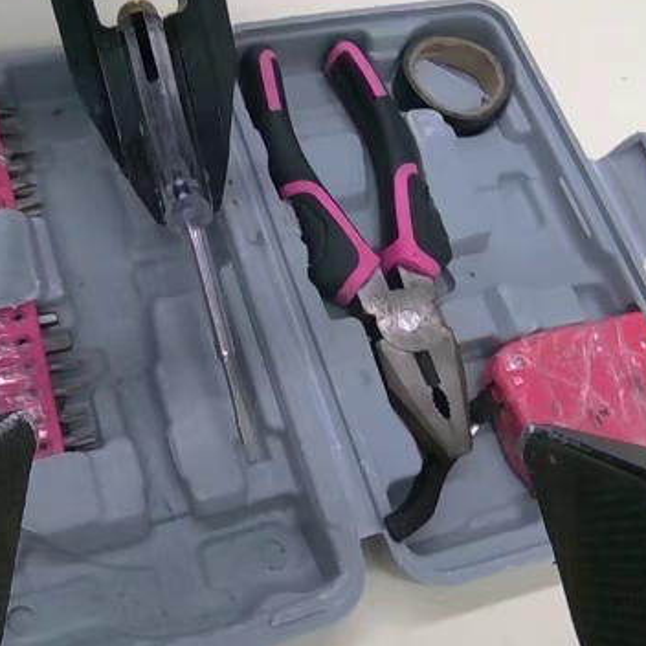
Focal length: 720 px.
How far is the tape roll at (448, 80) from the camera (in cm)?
26.8
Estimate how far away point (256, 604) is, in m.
0.196
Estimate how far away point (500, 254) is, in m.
0.246
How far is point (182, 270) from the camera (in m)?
0.226
